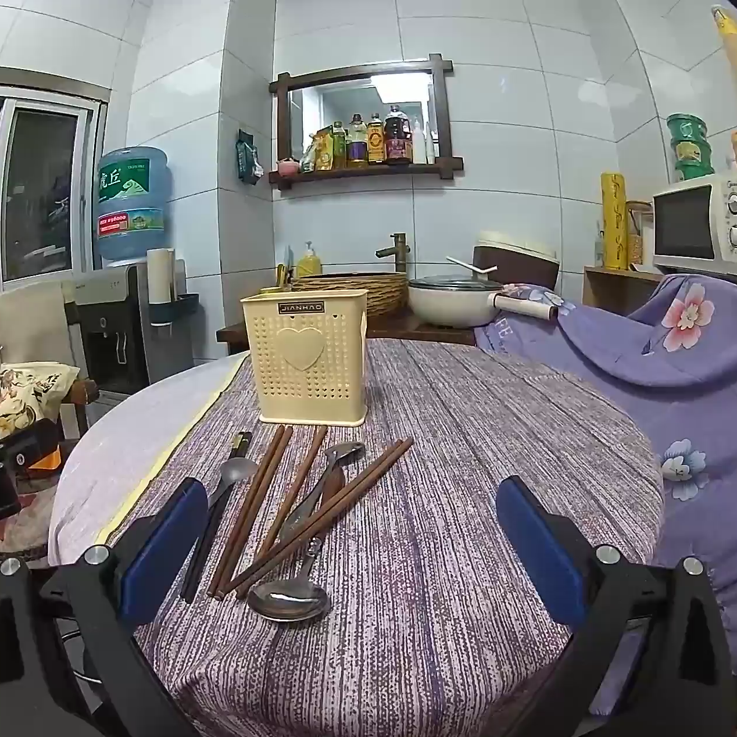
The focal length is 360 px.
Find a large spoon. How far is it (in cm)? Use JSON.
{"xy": [290, 599], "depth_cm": 16.7}
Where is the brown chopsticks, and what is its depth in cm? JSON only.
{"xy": [256, 505], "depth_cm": 27.8}
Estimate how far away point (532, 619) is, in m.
0.152
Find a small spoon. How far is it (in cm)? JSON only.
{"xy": [235, 471], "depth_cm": 32.2}
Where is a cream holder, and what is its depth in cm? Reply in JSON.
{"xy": [307, 357], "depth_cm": 40.4}
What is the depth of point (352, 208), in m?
1.320
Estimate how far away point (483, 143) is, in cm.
110.6
